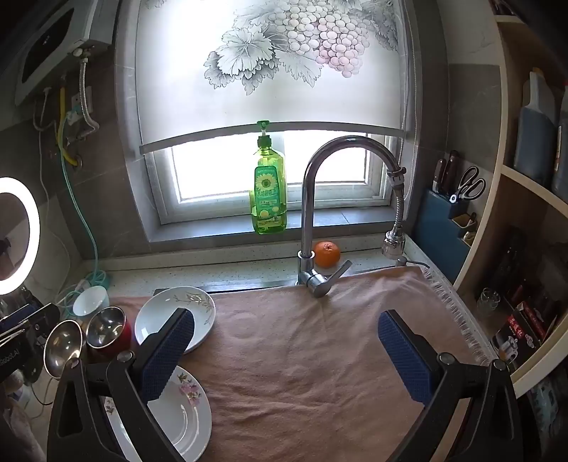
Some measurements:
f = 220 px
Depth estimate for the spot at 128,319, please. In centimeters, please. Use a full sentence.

Relative to the camera, the spot at 128,319 sits at a depth of 39.2 centimeters.

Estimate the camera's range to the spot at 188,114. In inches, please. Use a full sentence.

Measured from the camera, the spot at 188,114 is 17.8 inches away.

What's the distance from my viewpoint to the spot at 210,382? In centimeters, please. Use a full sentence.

The distance from the camera to the spot at 210,382 is 29.4 centimeters.

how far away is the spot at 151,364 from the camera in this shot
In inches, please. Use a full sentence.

In camera coordinates, the spot at 151,364 has a depth of 2.6 inches.

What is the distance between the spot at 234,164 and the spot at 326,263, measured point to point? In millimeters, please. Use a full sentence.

Going straight from the spot at 234,164 to the spot at 326,263 covers 401 millimeters.

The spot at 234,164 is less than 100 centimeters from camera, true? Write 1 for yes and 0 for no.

1

